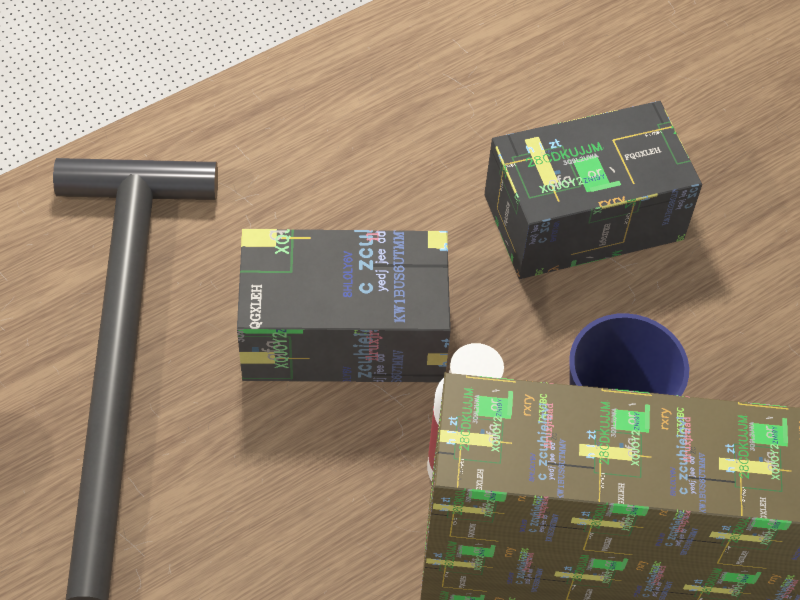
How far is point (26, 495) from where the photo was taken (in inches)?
37.54

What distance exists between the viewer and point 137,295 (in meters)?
1.01

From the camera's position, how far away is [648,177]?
3.343 ft

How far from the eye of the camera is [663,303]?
1.04 meters

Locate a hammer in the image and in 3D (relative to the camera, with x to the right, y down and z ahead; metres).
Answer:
(117, 340), at (-0.180, 0.026, 0.985)

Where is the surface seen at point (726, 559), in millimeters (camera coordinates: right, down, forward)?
(175, 139, 827)

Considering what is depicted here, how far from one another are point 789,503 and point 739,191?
0.36 m

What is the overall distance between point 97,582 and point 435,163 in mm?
388

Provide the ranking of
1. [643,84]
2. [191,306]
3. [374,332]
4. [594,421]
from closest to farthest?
[594,421]
[374,332]
[191,306]
[643,84]

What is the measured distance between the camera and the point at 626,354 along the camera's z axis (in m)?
0.97

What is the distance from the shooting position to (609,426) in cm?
80.8

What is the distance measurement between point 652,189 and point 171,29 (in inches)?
53.29

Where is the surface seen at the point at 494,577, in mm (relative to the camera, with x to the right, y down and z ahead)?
(54, 158, 878)

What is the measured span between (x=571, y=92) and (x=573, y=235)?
0.532 feet

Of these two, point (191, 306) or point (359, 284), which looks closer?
point (359, 284)

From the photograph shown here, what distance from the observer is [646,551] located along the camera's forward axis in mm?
828

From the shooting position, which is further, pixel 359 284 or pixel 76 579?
pixel 359 284

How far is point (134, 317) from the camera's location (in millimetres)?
1001
